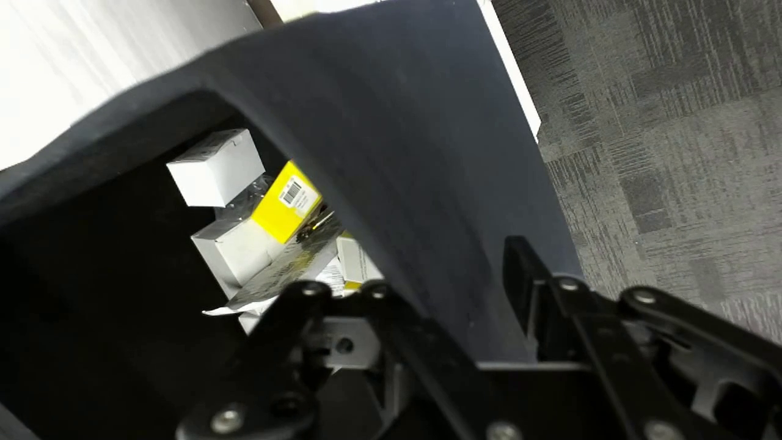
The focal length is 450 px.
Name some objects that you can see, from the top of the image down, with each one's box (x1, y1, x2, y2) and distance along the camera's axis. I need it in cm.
- white cardboard box: [167, 129, 265, 207]; 45.1 cm
- yellow box: [252, 161, 321, 243]; 44.7 cm
- clear plastic packaging: [214, 174, 274, 221]; 49.6 cm
- white cardboard box: [191, 218, 284, 299]; 47.4 cm

